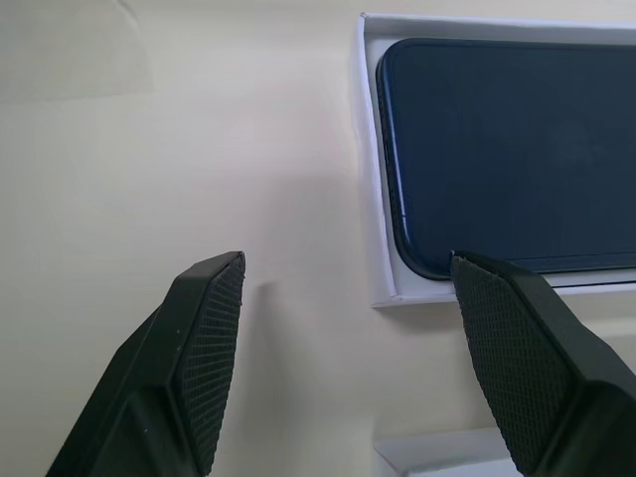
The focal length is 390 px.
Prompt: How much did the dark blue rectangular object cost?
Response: I can't tell what it cost from the photo.

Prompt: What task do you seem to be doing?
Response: I can't be sure, but I may be about to pick up or place something near the white box that holds a dark blue object.

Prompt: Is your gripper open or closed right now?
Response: My gripper is open, with a wide gap between its two fingers.

Prompt: What distance is the shallow white box at x=370, y=199 from the camera at?
Response: ~0.118 metres

